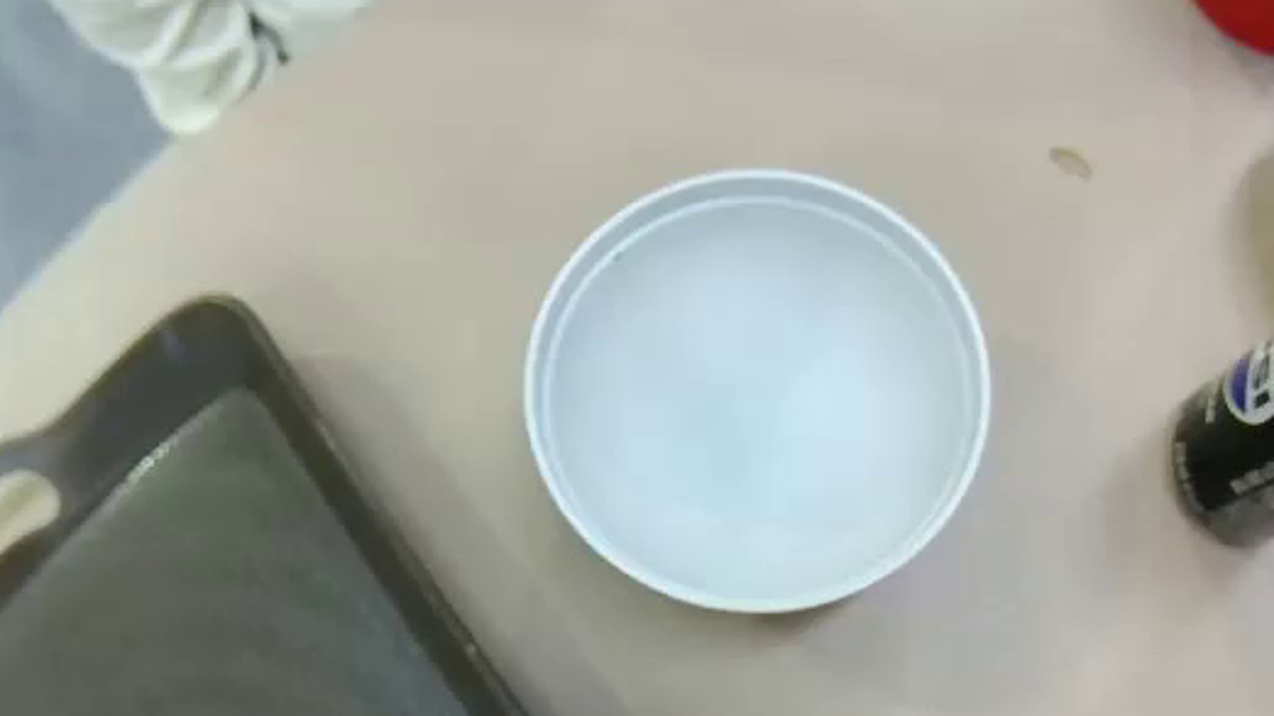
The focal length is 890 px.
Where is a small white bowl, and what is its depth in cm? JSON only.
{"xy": [761, 389], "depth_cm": 25.2}
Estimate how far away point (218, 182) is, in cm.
30.8
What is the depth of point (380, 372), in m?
0.276
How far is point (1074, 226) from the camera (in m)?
0.247
